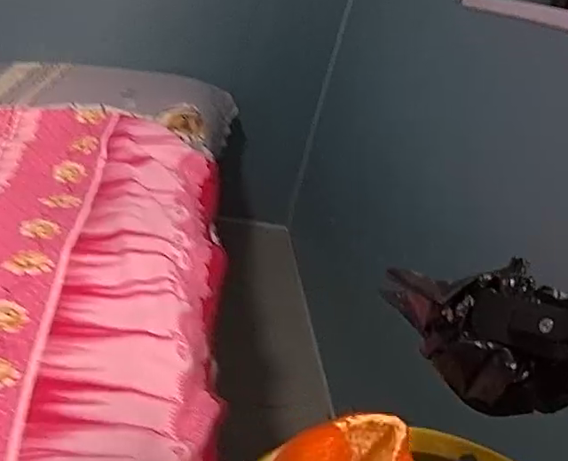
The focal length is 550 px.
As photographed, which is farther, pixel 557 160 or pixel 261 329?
pixel 261 329

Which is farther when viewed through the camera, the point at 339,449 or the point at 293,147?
the point at 293,147

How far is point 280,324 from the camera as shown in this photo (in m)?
1.39

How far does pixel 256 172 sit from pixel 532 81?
125.9 centimetres

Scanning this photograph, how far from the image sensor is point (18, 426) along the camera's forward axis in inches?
14.47

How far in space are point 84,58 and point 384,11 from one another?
0.92 meters

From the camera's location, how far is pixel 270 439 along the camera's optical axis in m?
1.02

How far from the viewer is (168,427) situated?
0.41m

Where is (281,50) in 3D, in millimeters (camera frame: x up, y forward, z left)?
(564, 1647, 19)

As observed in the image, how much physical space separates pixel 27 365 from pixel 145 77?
4.154ft

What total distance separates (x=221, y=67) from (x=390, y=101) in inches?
28.55

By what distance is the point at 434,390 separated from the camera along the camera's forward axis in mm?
732

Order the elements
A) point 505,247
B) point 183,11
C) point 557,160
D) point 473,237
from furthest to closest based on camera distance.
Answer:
point 183,11 > point 473,237 > point 505,247 > point 557,160

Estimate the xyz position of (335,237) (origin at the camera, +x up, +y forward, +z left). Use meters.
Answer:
(-0.016, 1.334, -0.126)

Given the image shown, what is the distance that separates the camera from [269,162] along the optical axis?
180.7 cm

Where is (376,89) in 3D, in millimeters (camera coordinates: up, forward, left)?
(331, 1221, -203)

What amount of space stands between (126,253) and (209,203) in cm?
24.3

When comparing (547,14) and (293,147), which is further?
(293,147)

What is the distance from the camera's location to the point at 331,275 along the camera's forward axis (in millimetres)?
1322

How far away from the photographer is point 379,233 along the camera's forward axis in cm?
105.3

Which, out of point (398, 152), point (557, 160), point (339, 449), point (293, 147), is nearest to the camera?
point (339, 449)

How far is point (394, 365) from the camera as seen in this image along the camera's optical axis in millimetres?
885

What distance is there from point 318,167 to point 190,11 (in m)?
0.63
